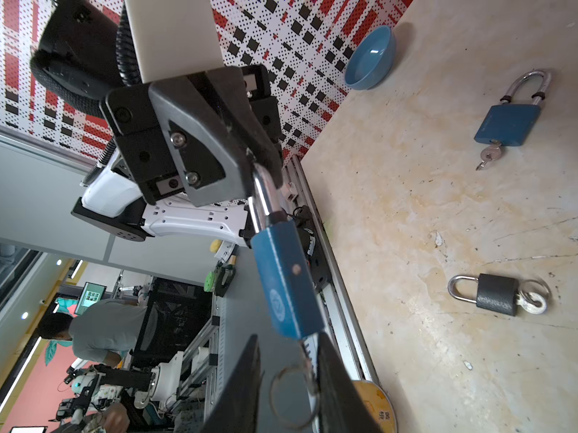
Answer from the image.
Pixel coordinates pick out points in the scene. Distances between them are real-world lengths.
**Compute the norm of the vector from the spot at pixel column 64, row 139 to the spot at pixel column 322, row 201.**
Around 66.3 centimeters.

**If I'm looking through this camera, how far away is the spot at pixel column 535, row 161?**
24.9 centimeters.

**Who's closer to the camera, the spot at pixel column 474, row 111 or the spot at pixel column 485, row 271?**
The spot at pixel column 485, row 271, it seems.

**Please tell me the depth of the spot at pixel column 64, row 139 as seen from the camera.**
Somewhere near 59.9 centimeters.

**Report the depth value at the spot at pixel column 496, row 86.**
Its depth is about 30.3 centimeters.

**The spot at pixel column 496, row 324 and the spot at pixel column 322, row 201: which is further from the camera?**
The spot at pixel column 322, row 201.

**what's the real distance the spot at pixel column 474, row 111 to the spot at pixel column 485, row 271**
About 19.4 centimeters.

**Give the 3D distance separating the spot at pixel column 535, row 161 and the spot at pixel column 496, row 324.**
Just about 15.9 centimeters.

